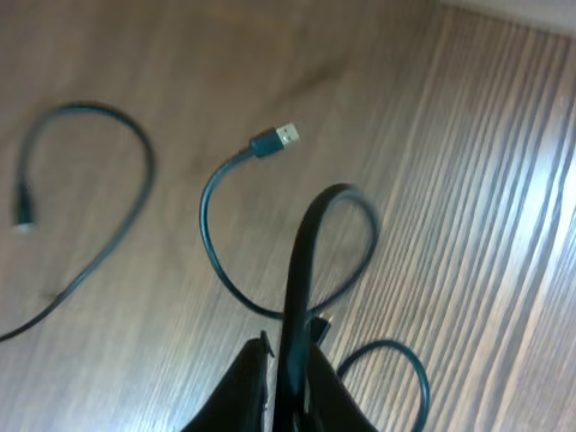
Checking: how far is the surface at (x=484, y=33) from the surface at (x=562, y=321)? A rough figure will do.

Approximately 26cm.

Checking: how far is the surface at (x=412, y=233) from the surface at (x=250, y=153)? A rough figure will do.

Approximately 16cm.

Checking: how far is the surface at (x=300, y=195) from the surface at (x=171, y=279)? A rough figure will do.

Approximately 14cm.

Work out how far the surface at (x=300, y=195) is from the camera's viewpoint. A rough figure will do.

Approximately 35cm.

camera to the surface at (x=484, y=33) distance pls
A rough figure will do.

Approximately 34cm.

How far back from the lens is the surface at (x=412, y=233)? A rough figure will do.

Approximately 34cm.

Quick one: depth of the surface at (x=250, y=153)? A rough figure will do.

Approximately 35cm.

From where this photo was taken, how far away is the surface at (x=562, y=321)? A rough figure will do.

Approximately 33cm.

